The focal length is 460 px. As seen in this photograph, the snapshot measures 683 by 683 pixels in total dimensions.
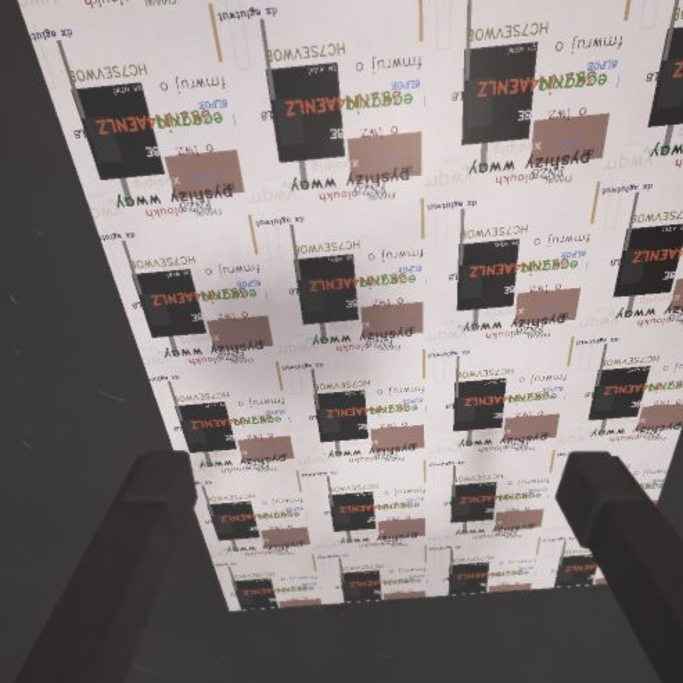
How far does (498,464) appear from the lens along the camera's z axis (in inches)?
7.72

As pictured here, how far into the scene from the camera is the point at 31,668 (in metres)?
0.07

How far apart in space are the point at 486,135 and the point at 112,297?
13.2 cm

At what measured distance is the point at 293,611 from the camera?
0.804ft

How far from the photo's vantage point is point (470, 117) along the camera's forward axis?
0.429ft

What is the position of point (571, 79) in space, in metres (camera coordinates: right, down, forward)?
(0.065, -0.074, 0.126)

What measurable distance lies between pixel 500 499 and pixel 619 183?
138mm

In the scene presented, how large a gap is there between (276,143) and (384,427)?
113mm

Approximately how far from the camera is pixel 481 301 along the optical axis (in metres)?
0.16

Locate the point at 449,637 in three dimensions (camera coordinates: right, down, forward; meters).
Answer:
(0.061, 0.167, 0.259)

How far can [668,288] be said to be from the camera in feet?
0.52

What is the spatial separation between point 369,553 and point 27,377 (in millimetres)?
167

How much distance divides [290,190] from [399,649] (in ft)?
0.85

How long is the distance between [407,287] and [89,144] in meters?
0.11

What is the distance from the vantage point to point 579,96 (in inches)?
5.06

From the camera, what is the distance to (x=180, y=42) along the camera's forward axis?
0.398ft

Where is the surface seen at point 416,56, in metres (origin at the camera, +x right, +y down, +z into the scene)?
(0.021, -0.078, 0.123)

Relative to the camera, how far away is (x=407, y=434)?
187 millimetres
